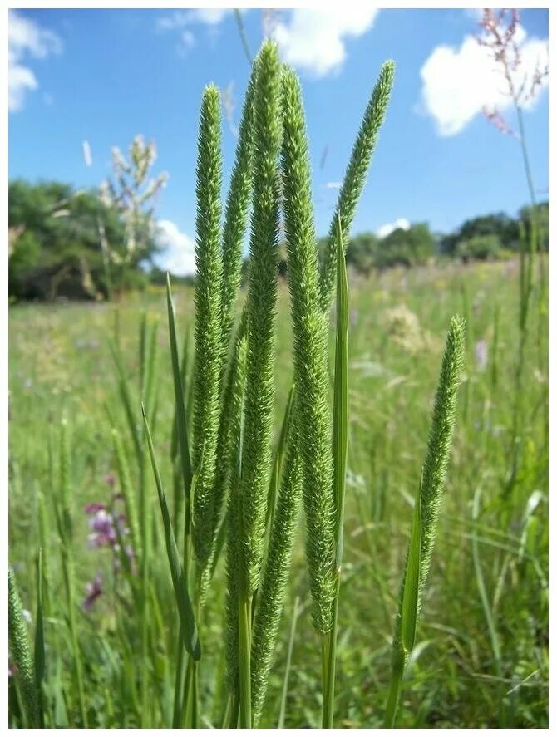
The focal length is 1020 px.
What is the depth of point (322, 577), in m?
0.25
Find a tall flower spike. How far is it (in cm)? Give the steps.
Position in the image: (307, 358)
Edges: (290, 71), (323, 632)
Size in the image = √((323 - 290)² + (632 - 71)²) = 562 px
True size ≈ 13.0 cm
Distance = focal length × true size / size in the image = 1020 × 13.0 / 562 = 23.6 cm
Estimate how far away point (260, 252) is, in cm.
23.4
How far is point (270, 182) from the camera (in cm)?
22.9
